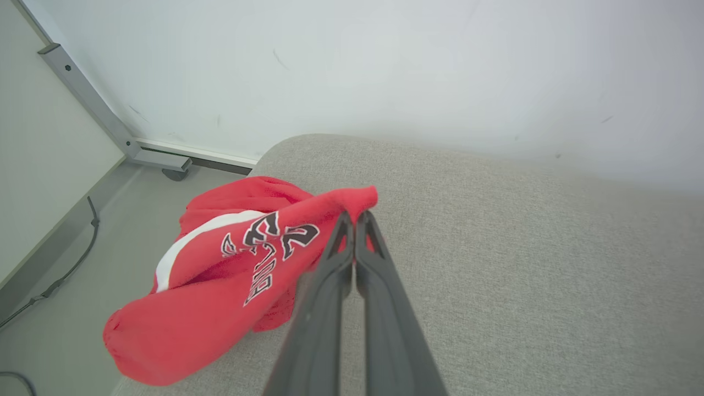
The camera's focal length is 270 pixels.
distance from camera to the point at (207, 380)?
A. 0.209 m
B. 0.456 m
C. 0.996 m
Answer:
A. 0.209 m
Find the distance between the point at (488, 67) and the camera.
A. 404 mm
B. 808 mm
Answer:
A. 404 mm
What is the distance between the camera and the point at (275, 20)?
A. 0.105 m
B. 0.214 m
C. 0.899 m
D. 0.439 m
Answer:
D. 0.439 m
